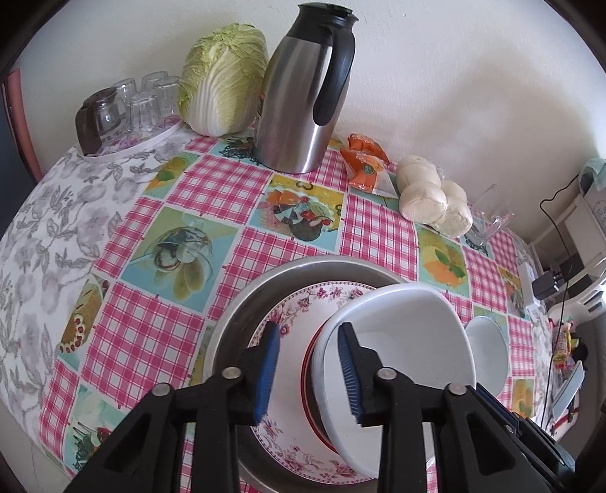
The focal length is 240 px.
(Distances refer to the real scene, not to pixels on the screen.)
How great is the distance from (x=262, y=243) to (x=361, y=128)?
37.7 centimetres

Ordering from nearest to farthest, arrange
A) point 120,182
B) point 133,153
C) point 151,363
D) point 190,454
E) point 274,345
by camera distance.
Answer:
point 274,345 → point 190,454 → point 151,363 → point 120,182 → point 133,153

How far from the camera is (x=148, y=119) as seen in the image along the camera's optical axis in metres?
0.33

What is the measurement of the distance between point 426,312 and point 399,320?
0.79 inches

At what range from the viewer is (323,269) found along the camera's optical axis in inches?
8.70

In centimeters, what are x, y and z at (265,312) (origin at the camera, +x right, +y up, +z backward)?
(-3.1, -5.4, -18.7)

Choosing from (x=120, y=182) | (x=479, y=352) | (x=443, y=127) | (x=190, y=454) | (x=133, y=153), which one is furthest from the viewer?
(x=443, y=127)

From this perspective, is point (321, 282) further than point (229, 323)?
Yes

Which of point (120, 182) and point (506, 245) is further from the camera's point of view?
point (506, 245)

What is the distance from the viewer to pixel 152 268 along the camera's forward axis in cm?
23.4

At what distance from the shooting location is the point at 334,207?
35.0 cm

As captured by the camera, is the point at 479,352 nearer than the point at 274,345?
No

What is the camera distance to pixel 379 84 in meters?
0.39

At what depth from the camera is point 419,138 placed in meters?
0.46

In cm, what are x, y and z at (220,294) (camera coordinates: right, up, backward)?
(-8.8, -5.0, -23.9)

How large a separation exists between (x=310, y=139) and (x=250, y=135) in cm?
15.2

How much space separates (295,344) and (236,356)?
5.8cm

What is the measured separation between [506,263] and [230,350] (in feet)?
1.96

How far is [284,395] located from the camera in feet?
0.55

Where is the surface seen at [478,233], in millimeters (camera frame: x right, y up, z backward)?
(350, 33, -380)

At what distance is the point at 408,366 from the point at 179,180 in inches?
14.33

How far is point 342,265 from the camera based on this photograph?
0.748ft

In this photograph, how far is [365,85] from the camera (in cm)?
39.9
